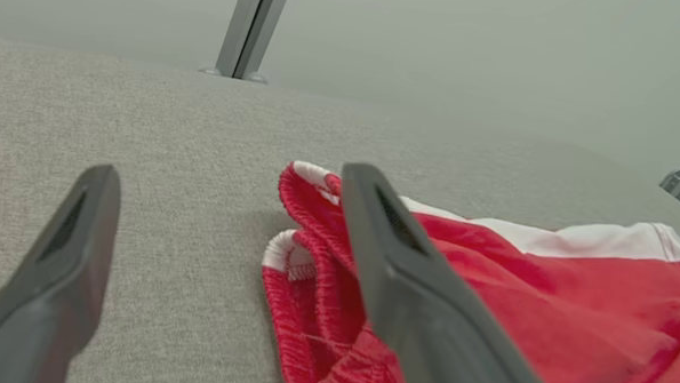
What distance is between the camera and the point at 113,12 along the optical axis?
620 mm

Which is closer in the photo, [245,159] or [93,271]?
[93,271]

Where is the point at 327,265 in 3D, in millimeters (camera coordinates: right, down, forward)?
(-5, 29, 235)

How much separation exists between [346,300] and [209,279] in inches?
2.30

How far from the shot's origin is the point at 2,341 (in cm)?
6.7

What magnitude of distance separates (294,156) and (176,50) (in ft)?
1.322

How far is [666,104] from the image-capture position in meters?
1.104

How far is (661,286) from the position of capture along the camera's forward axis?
1.196ft

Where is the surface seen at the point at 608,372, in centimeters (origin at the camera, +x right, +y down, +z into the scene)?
(10.2, 6.8, 25.0)

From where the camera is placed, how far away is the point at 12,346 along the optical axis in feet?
0.219

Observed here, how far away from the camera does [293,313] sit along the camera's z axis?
23.9 centimetres

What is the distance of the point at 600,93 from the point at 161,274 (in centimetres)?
96.2

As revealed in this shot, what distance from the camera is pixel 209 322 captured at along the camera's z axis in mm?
227

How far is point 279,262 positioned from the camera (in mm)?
249

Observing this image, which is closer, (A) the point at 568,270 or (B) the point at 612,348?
(B) the point at 612,348

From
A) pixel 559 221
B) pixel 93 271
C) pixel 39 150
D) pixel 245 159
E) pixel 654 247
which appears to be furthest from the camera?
pixel 559 221

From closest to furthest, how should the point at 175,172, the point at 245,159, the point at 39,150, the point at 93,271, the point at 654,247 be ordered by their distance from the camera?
1. the point at 93,271
2. the point at 39,150
3. the point at 175,172
4. the point at 245,159
5. the point at 654,247

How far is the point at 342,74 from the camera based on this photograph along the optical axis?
820 millimetres

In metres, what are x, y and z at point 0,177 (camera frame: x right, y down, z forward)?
(-0.149, -0.004, 0.234)

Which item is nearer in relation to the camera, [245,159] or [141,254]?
[141,254]

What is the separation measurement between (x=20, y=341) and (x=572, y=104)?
1.056 m

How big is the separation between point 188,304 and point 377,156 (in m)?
0.212
